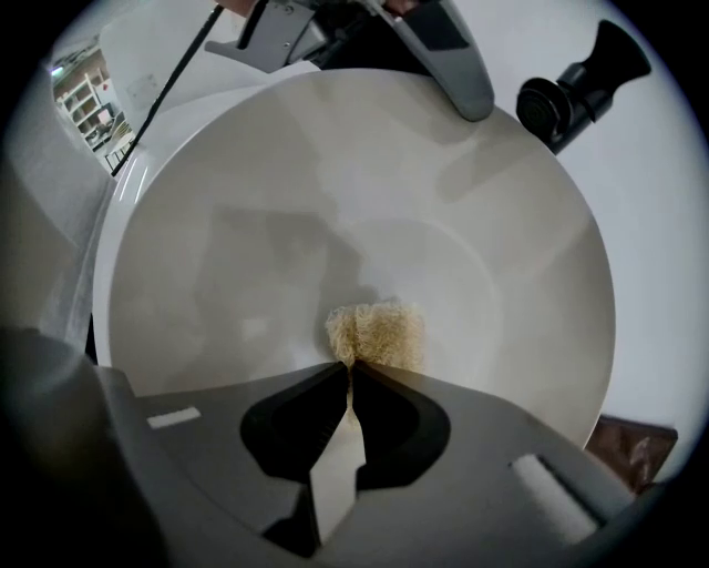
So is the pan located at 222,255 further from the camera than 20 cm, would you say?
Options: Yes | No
No
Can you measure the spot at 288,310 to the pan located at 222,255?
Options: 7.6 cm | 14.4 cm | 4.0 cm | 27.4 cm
7.6 cm
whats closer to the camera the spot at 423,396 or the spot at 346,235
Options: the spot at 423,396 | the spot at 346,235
the spot at 423,396
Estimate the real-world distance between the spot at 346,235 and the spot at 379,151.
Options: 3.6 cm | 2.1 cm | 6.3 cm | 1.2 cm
6.3 cm
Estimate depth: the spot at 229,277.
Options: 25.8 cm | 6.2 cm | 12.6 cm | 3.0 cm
12.6 cm
